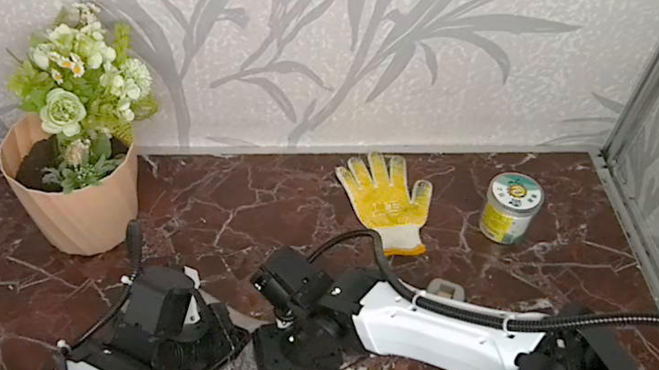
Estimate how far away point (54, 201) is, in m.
0.938
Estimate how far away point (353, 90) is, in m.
1.176
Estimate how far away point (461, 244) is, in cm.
110.4
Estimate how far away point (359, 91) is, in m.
1.176
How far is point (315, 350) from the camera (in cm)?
76.0
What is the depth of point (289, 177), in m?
1.199
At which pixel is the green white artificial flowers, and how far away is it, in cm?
(80, 74), 91.7 cm
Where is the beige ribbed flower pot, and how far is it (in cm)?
(94, 221), 98.3 cm
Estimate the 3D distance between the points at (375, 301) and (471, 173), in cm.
63.3
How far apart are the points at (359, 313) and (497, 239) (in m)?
0.539
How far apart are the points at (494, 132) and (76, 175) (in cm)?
76.7
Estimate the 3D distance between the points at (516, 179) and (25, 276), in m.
0.797
